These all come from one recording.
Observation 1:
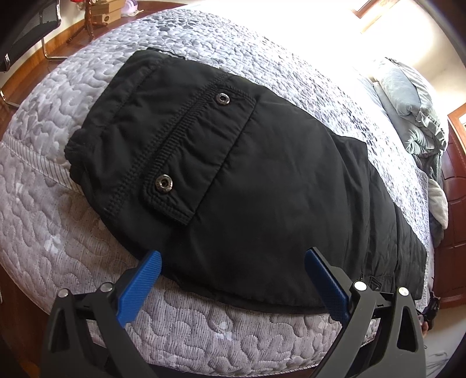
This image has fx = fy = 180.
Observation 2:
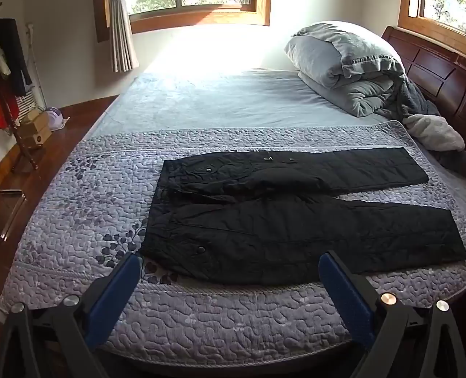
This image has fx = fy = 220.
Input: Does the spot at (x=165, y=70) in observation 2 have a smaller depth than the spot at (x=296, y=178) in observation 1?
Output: no
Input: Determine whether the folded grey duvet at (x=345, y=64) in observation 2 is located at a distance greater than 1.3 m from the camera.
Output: no
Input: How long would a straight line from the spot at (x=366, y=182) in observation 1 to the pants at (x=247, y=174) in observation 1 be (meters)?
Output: 0.194 m
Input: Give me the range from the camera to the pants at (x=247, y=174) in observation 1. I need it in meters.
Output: 0.127 m
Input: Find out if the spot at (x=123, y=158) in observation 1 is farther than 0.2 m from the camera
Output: no
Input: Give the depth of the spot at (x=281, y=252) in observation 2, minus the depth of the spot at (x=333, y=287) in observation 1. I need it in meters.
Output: 0.376 m
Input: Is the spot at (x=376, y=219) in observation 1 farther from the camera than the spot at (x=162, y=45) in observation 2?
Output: no
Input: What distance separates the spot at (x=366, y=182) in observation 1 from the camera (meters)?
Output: 0.199 m
